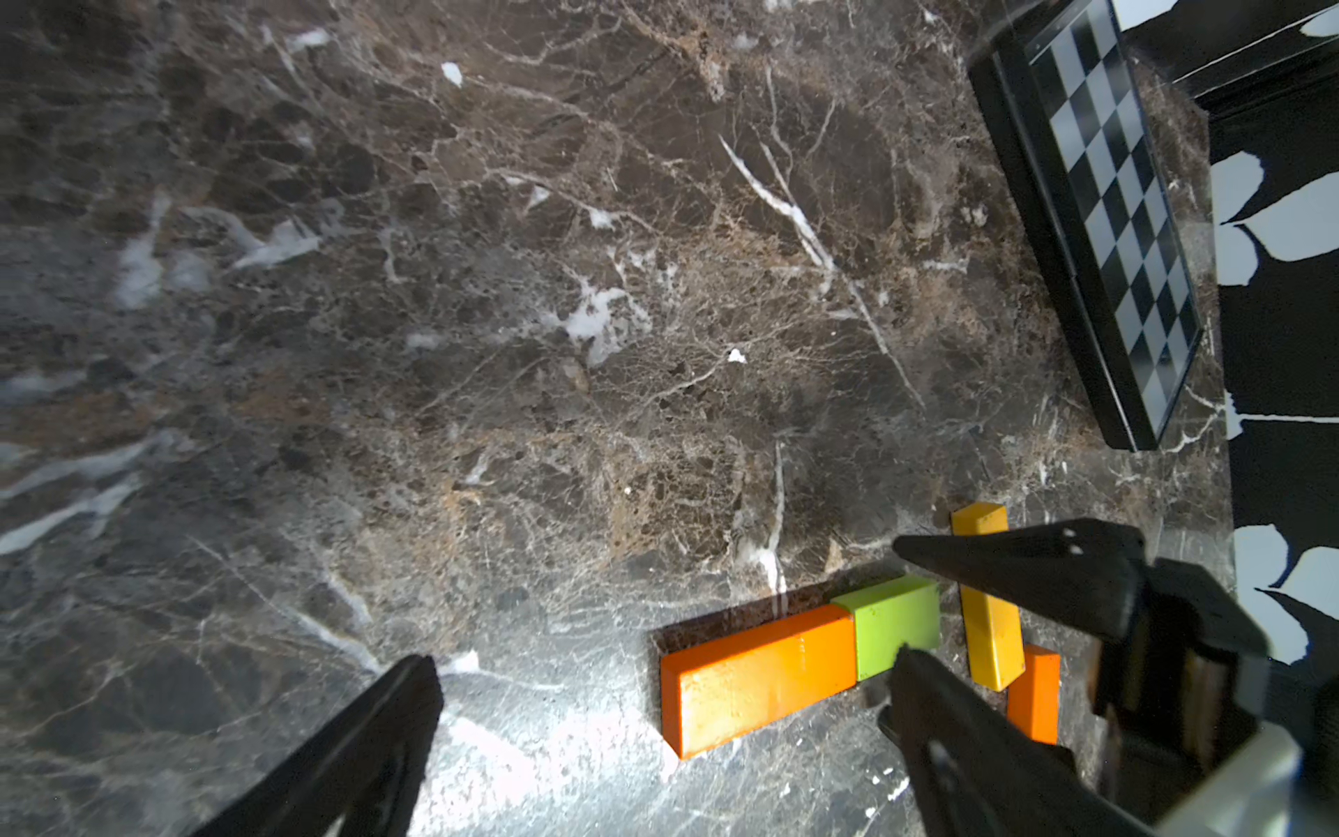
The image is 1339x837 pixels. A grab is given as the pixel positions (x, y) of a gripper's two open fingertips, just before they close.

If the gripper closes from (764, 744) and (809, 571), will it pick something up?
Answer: Yes

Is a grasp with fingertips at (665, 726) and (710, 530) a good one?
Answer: No

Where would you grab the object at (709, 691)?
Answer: [[808, 583], [813, 709]]

